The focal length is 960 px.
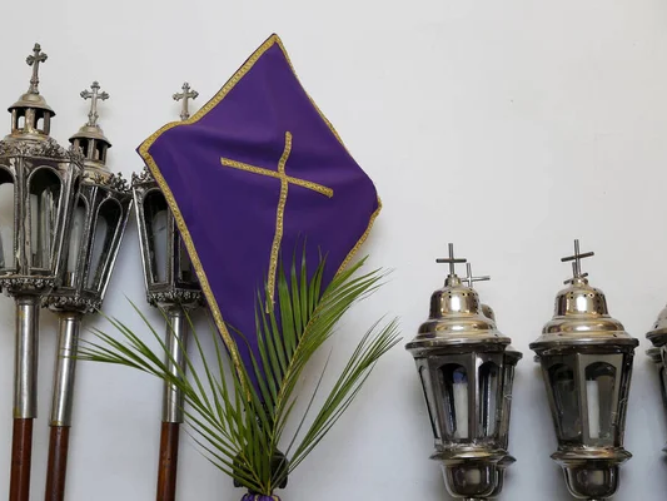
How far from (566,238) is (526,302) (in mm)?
216

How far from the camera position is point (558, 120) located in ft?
8.97

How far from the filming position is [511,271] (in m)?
2.61

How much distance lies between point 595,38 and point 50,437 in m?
1.87

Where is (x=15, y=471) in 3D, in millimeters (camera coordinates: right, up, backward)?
(-754, -524, -2259)

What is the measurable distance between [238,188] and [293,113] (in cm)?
30

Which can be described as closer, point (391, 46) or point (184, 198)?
point (184, 198)

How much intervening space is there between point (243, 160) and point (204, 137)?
12 cm

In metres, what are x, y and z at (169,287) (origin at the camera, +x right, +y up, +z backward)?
(-0.41, -0.09, -2.38)

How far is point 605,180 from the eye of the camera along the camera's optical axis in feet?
8.82

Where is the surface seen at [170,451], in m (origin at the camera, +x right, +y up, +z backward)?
(-0.40, -0.50, -2.37)

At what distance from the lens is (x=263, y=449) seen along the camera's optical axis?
2107 millimetres

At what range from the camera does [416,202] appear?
2.68 metres

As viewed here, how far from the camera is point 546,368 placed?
232 cm

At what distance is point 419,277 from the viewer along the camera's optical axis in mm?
2625

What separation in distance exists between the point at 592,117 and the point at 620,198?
250 mm

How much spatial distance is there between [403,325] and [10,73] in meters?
1.34

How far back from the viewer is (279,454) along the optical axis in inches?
86.2

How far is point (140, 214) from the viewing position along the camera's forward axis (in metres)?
2.44

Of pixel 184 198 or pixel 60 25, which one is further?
pixel 60 25
